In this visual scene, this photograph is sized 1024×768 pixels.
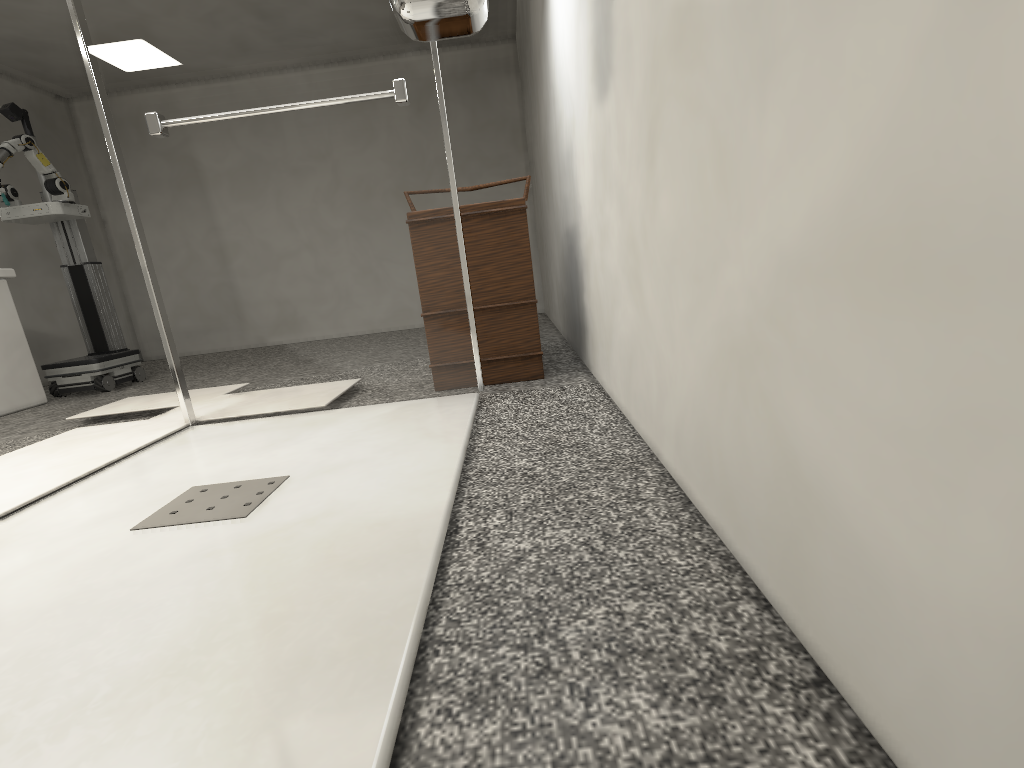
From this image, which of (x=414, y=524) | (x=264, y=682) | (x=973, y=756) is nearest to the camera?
(x=973, y=756)

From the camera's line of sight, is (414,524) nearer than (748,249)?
No

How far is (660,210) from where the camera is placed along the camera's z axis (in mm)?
971

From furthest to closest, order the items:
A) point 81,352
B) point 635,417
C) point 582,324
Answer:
point 81,352
point 582,324
point 635,417

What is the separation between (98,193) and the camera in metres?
4.99

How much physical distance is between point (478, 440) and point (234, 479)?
68.7cm

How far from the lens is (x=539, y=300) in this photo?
524.2 centimetres

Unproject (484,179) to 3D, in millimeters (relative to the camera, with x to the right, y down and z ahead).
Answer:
(-275, -2043, 4970)

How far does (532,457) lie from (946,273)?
1.06 meters

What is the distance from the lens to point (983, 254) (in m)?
0.32

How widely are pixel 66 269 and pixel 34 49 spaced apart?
75.15 inches

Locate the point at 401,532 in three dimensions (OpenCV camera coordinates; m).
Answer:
(-0.215, 0.289, 0.969)

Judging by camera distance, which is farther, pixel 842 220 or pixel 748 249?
pixel 748 249

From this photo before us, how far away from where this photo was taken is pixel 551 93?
2479 millimetres

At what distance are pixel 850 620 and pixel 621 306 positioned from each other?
1032mm

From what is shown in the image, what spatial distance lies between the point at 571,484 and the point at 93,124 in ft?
20.51

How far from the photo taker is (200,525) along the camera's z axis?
3.644 ft

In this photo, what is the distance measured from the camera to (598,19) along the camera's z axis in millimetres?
1298

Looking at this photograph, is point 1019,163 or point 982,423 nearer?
point 1019,163

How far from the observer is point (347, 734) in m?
0.54

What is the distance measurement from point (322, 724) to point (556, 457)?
0.85 meters

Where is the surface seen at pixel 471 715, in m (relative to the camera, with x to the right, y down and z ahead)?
(-0.047, 0.387, 0.582)

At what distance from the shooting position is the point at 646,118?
99.1 centimetres
